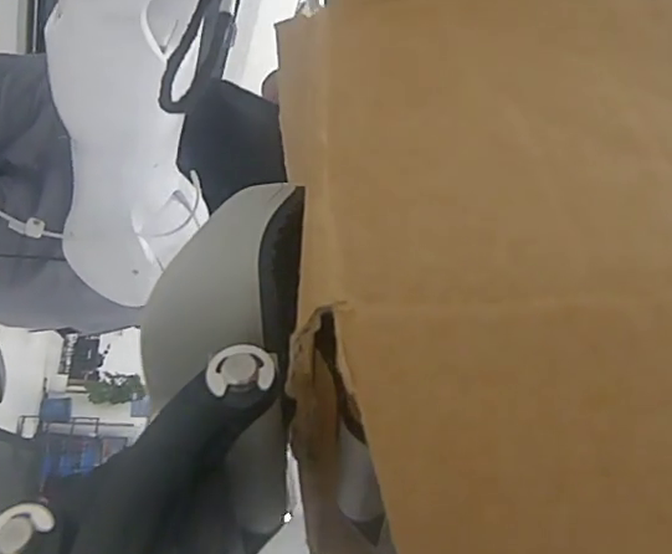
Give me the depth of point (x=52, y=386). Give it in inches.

Close to 198.1 in.

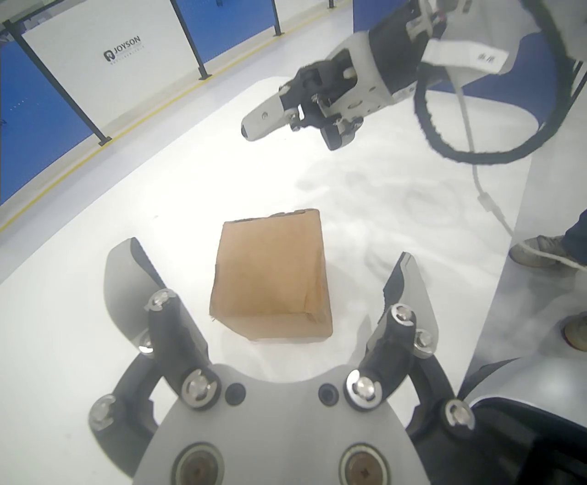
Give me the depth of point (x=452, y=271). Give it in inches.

Close to 8.0 in.

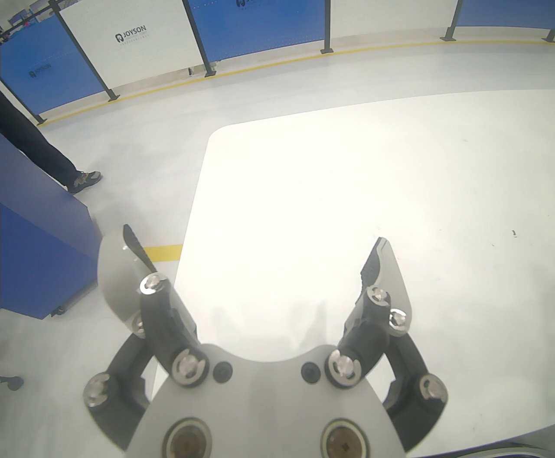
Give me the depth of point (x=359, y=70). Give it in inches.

Close to 79.3 in.

